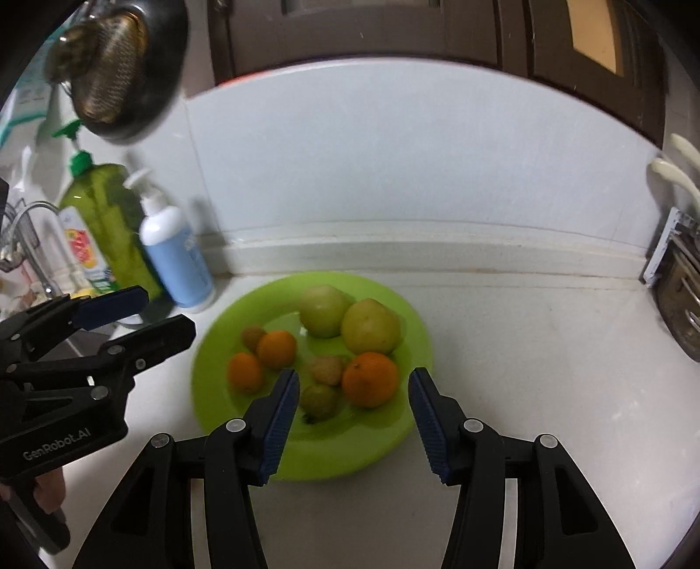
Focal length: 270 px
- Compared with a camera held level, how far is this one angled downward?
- ~40°
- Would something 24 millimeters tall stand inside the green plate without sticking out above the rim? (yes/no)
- No
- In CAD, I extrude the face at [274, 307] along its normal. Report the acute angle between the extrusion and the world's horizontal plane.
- ~64°
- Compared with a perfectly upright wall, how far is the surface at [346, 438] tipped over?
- ~72°
